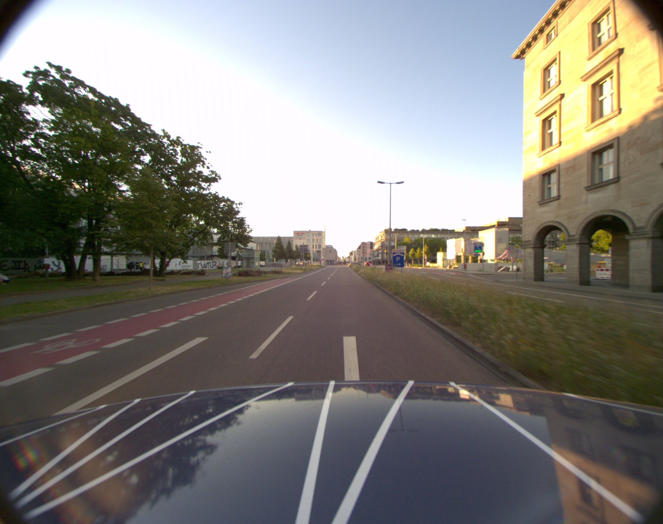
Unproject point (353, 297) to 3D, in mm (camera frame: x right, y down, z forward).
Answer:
(965, 1562, 10931)

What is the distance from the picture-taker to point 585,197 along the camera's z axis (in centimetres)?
1513

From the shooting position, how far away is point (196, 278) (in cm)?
2427

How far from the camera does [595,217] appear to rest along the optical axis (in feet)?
47.6

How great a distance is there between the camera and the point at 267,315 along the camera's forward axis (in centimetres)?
763

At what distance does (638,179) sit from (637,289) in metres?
5.87

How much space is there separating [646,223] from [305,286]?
18991mm

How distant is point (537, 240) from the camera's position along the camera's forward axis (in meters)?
19.0

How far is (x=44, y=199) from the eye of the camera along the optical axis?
15.9 meters

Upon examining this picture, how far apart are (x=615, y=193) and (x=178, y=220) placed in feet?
112

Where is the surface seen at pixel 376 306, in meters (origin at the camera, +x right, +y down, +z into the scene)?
(1.63, 1.55, 8.63)

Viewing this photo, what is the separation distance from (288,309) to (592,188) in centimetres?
2002

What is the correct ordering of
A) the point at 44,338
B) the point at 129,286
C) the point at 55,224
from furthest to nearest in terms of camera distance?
the point at 55,224 > the point at 129,286 > the point at 44,338

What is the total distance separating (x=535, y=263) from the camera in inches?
754

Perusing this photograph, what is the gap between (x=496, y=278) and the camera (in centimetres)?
2496

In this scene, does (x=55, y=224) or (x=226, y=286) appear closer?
(x=226, y=286)

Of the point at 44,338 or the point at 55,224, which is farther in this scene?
the point at 55,224

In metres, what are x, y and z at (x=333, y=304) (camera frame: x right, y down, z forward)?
(0.03, 1.59, 9.24)

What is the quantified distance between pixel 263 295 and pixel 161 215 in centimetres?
831

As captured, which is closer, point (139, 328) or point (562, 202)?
point (139, 328)

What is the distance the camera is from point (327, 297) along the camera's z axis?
36.1 feet

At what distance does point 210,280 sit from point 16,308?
40.6 ft

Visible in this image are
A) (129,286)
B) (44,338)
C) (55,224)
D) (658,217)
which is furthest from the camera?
(55,224)
